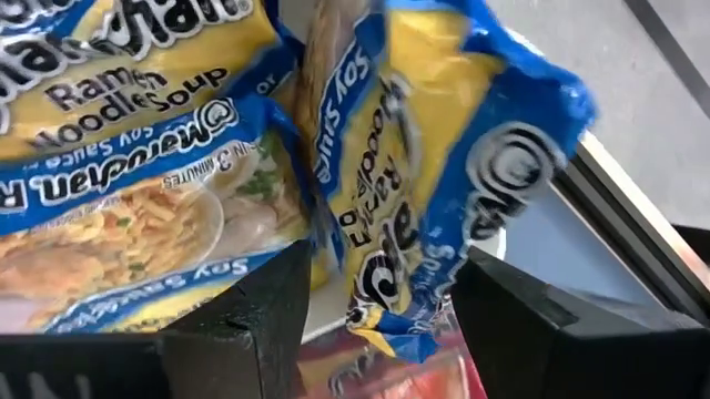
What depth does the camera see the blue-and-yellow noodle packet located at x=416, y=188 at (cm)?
7.1 cm
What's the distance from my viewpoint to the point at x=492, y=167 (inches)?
2.4 in
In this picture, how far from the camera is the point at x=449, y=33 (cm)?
6.1 cm
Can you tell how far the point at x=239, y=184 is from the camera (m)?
0.119 m
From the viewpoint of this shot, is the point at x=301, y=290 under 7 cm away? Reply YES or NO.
NO
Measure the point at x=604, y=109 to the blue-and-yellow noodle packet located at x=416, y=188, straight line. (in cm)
144.5 cm
